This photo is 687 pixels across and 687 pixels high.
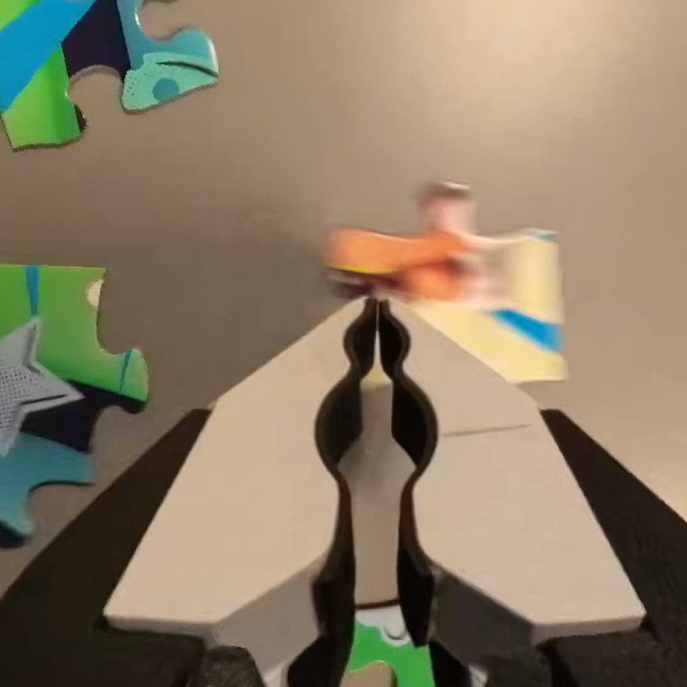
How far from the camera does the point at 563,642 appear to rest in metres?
0.060

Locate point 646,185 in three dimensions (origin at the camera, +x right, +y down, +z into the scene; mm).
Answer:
(88, -45, 158)

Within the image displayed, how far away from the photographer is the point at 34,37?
0.530 feet

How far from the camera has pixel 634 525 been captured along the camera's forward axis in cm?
7.3

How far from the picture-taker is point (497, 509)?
76 mm

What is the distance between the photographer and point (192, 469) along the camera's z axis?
0.283 ft

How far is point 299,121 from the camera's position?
16.0 cm

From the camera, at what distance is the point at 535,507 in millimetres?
76

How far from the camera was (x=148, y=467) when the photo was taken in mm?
87

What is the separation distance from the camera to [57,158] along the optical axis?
0.531ft
